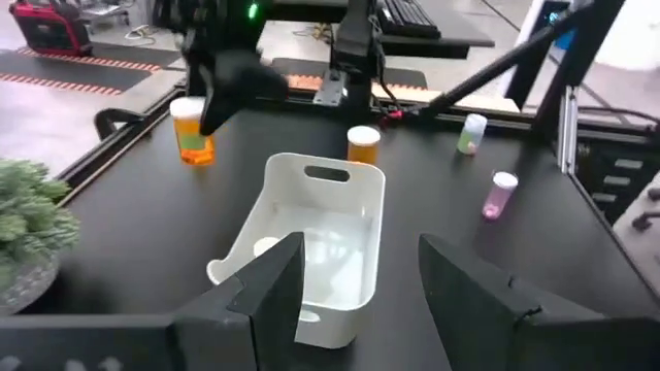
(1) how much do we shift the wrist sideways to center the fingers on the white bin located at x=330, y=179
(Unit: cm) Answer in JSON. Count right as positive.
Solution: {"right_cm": -1.5}
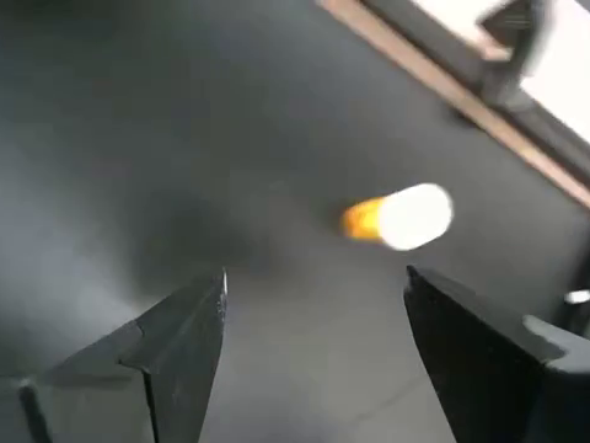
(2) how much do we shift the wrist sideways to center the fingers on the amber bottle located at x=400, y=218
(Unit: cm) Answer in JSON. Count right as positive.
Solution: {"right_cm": 4.2}
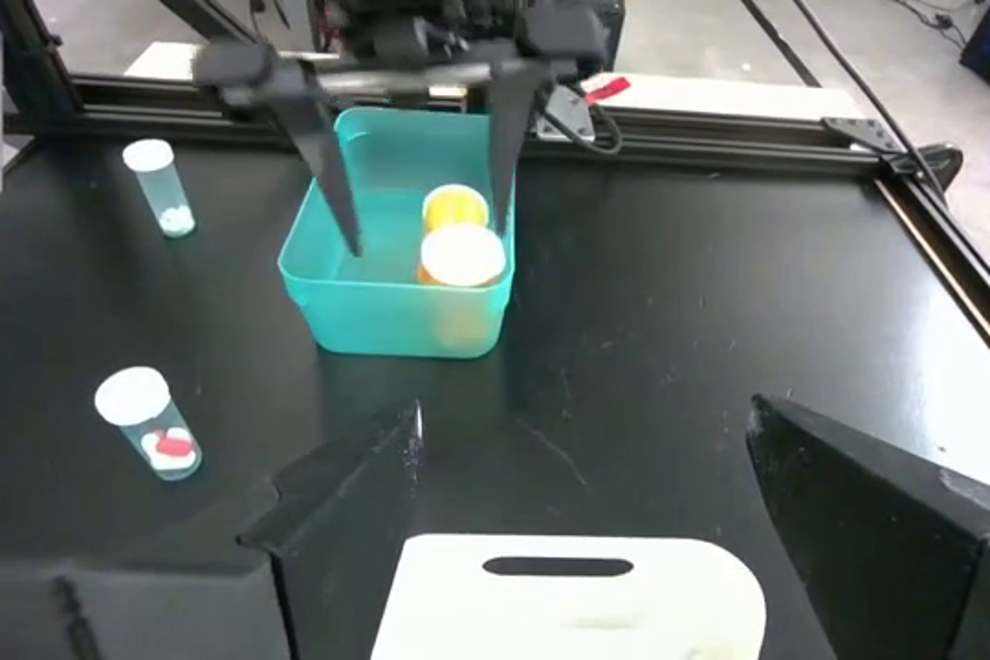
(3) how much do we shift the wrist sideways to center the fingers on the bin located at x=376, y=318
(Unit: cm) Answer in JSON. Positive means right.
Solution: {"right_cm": -10.2}
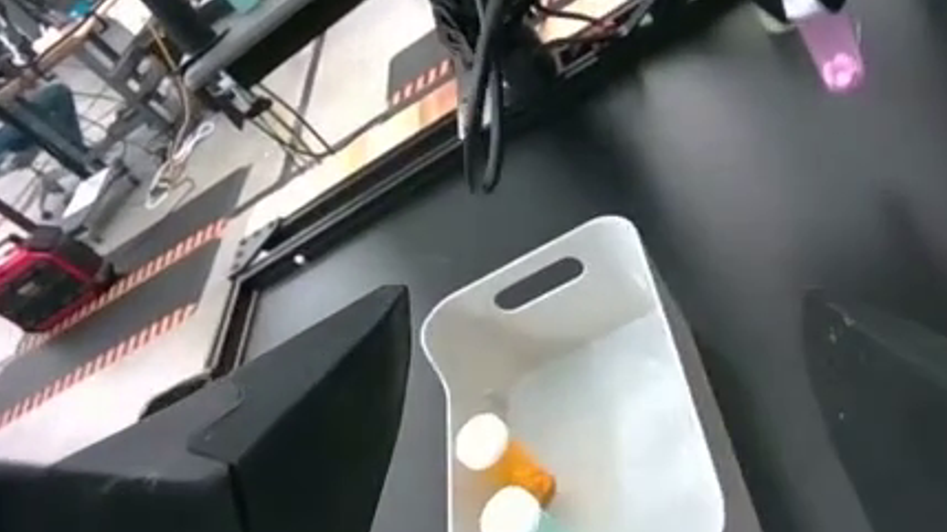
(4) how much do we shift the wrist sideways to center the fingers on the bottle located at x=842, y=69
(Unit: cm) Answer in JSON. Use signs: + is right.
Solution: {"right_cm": 14.9}
